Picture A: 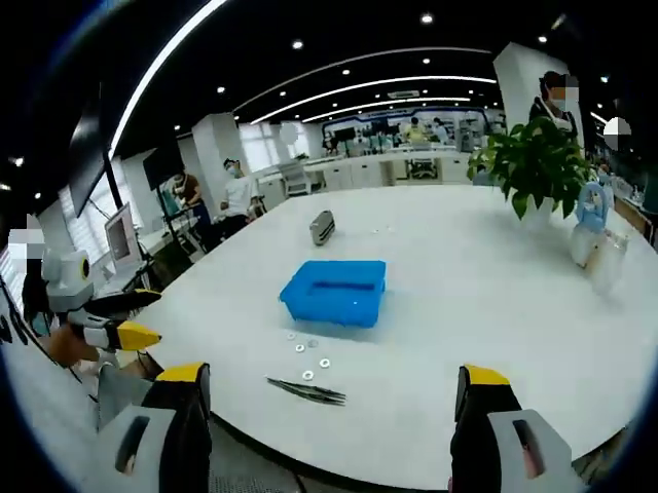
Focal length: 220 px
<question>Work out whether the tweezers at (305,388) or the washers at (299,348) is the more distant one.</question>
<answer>washers</answer>
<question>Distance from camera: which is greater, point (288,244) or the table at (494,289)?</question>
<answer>point (288,244)</answer>
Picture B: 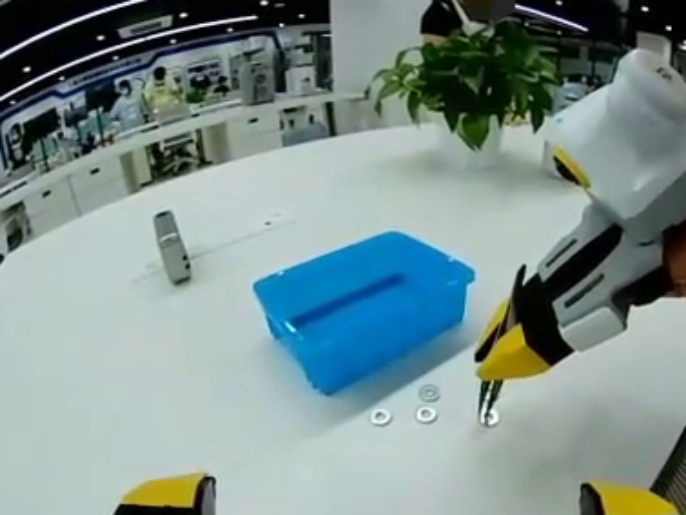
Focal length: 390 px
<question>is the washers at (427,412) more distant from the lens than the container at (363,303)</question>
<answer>No</answer>
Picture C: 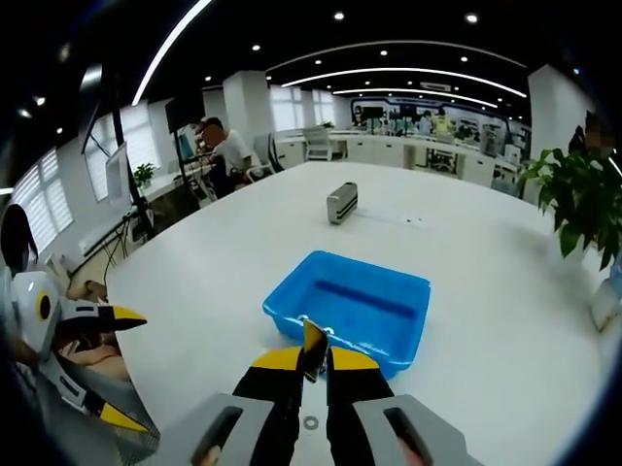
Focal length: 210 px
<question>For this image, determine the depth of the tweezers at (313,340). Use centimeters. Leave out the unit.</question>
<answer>9.2</answer>
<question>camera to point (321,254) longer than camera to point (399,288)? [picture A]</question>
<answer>Yes</answer>
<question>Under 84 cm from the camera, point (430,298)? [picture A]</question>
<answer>Yes</answer>
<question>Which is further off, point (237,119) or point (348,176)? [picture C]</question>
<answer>point (237,119)</answer>
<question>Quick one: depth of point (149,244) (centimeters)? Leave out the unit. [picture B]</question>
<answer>61.2</answer>
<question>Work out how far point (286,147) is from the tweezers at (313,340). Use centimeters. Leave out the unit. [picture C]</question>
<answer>326.6</answer>
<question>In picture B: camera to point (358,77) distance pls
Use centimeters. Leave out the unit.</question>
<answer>299.5</answer>
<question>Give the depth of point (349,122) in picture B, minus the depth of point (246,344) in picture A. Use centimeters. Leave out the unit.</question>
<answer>302.7</answer>
